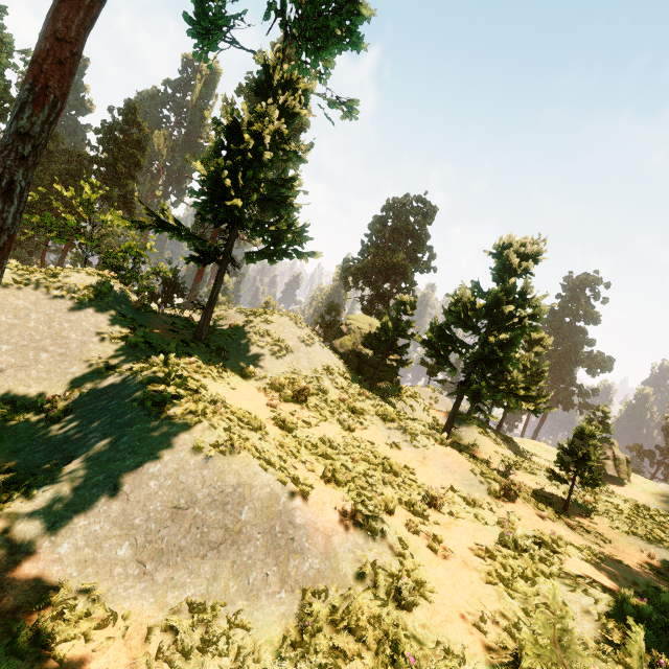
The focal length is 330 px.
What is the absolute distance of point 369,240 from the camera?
4088 centimetres

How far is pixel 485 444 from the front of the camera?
62.6 ft

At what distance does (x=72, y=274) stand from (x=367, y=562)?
43.9 feet

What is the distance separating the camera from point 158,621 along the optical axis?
5.15 m

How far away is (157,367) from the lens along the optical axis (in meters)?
9.98

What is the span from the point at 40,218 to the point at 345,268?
28.5 meters

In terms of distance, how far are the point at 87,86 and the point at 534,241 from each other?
10351 centimetres

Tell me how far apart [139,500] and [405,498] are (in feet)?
21.6

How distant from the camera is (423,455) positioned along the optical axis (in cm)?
1252

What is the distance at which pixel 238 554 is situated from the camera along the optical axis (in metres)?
5.96

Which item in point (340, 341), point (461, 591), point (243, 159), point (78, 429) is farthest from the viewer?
point (340, 341)

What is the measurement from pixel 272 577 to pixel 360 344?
18069 millimetres

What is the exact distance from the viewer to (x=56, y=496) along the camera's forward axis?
242 inches

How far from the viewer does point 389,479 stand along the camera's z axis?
32.6ft

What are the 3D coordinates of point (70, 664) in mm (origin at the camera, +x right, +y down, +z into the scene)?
(-3526, 4406, 4469)

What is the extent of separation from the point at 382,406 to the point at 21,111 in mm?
14274

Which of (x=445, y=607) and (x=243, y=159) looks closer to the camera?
(x=445, y=607)

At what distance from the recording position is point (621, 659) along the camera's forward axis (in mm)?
5078

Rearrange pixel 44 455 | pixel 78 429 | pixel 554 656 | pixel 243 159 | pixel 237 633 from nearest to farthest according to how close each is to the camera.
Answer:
pixel 554 656, pixel 237 633, pixel 44 455, pixel 78 429, pixel 243 159

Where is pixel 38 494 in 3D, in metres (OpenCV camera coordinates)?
(-5.48, 2.97, 6.18)

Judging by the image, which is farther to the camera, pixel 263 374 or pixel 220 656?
pixel 263 374

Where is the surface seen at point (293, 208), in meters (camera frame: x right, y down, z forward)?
(-1.79, -5.45, 14.48)

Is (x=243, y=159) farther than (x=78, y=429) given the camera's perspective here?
Yes
